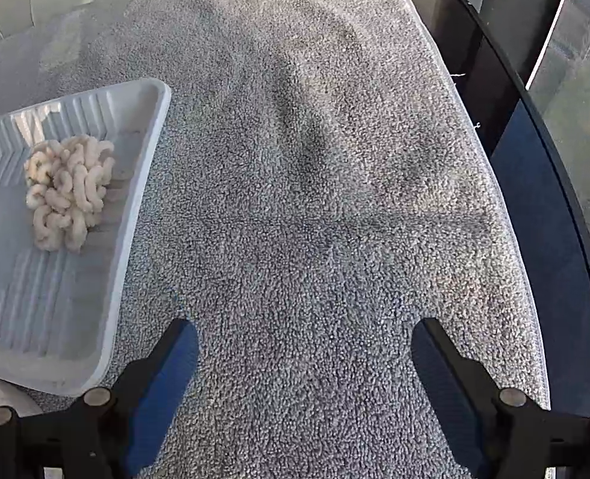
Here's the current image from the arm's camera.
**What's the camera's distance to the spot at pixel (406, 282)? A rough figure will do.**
7 inches

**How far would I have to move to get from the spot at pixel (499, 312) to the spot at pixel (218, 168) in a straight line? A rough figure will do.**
7 inches

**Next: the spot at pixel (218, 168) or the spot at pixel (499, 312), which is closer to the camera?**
The spot at pixel (499, 312)

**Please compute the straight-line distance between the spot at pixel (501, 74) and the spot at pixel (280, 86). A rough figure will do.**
7 inches

